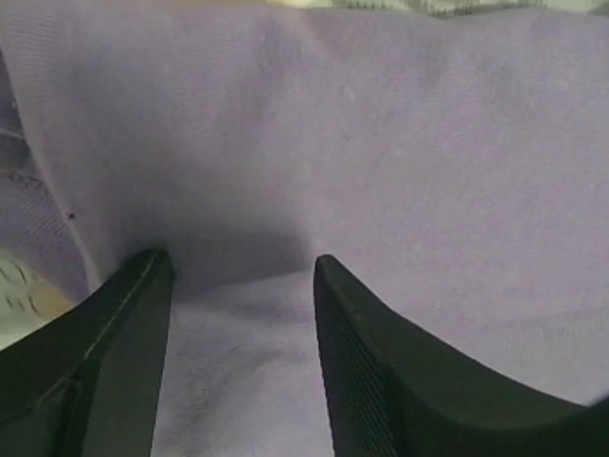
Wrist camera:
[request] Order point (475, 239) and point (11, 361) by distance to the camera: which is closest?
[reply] point (11, 361)
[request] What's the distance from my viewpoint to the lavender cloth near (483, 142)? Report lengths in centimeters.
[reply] 16.1 cm
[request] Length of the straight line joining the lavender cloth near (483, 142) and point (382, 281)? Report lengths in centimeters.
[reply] 4.1 cm
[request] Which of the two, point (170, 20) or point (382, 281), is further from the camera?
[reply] point (382, 281)
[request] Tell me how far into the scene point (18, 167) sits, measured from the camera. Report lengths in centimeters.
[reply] 12.5 cm
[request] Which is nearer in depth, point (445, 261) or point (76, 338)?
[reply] point (76, 338)
